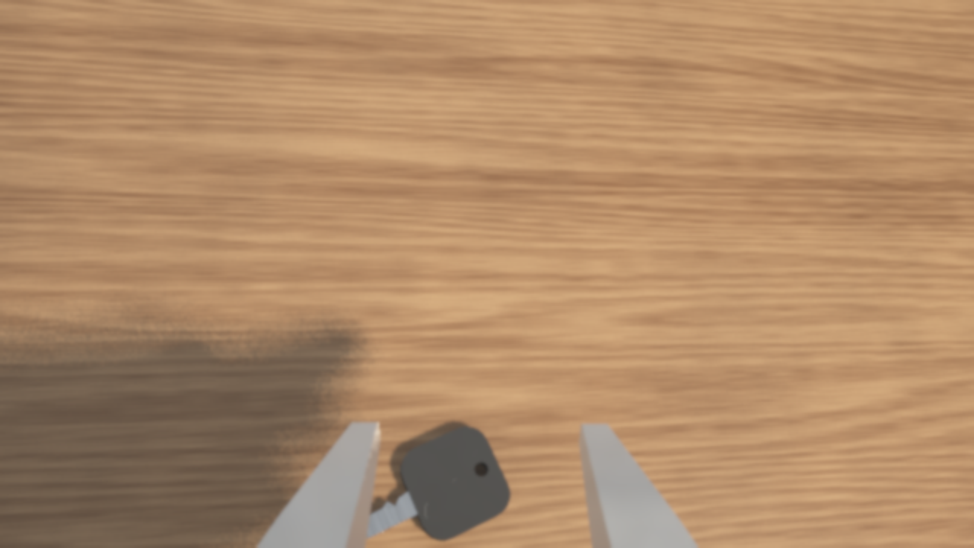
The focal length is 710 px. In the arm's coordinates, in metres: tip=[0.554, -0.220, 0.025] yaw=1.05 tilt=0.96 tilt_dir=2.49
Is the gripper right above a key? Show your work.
Key: at (448, 486)
Going straight down, the gripper lands at: (448, 469)
Offset right in the picture ≈ 0.000 m
Offset up in the picture ≈ -0.004 m
Picture right, in the arm's axes = (cos(yaw), sin(yaw)) = (cos(1.05), sin(1.05)) = (0.498, 0.867)
Picture up, in the arm's axes = (-sin(yaw), cos(yaw)) = (-0.867, 0.498)
Move = offset right × picture right + offset up × picture up = 0.000 × (0.498, 0.867) + (-0.004) × (-0.867, 0.498) = (0.003, -0.002) m
Goal = tip + move = (0.554, -0.220) + (0.003, -0.002) = (0.557, -0.222) m
Distance to move = √(0.003² + (-0.002)²) = 0.004 m
Lined up (within 0.02 m)? 0.004 < 0.02, so yes
